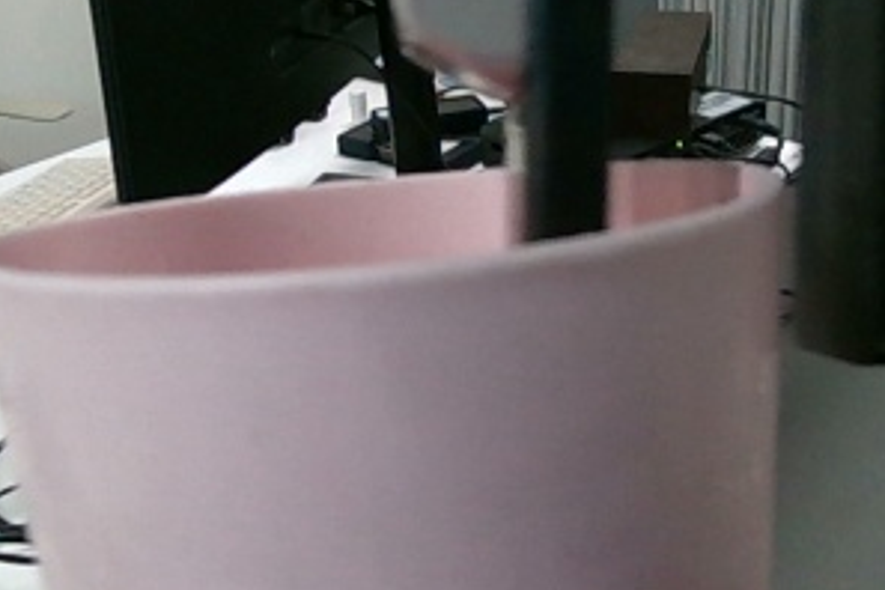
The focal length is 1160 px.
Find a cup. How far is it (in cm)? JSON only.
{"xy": [397, 484], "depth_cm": 9.4}
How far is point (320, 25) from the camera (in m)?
0.936
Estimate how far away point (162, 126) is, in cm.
74.8
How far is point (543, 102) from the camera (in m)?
0.127
